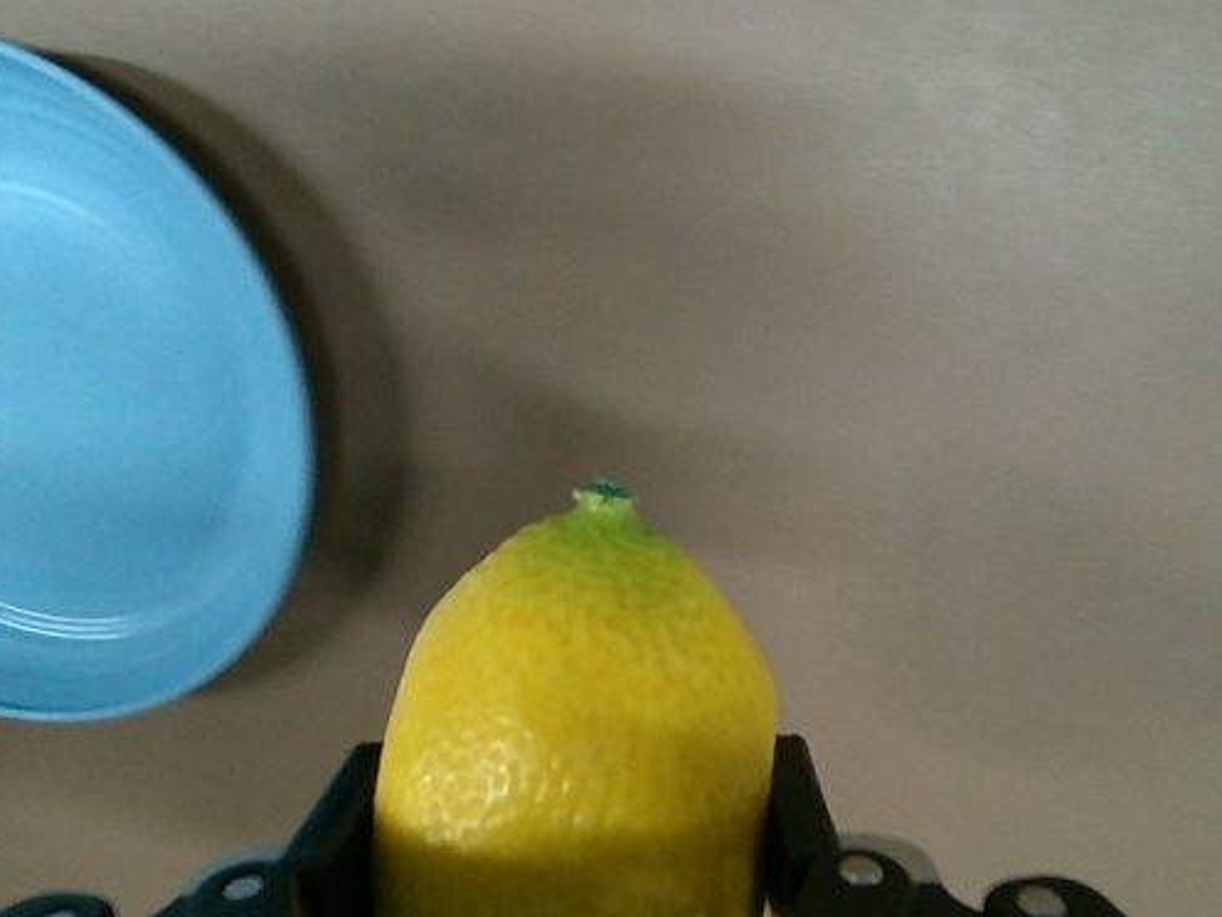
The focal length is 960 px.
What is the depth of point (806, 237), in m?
0.241
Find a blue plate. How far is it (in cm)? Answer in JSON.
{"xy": [80, 412], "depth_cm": 27.5}
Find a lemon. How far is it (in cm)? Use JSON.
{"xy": [577, 762], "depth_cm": 11.5}
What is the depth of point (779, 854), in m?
0.126
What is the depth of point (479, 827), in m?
0.115
